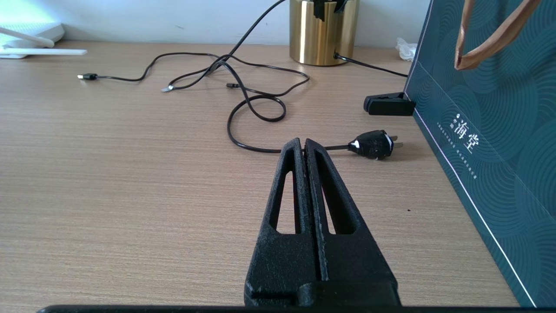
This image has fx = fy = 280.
Along the camera's viewing axis, point (152, 220) is 23.7 centimetres out.
The distance between the lens and point (196, 265) is 20.5 centimetres.
Relative to the camera, point (523, 50) sits at a depth of 19.2 centimetres.
Comparing point (431, 202) with point (178, 292), the object at greater depth is point (431, 202).
Point (47, 89) is at a depth of 42.5 centimetres.
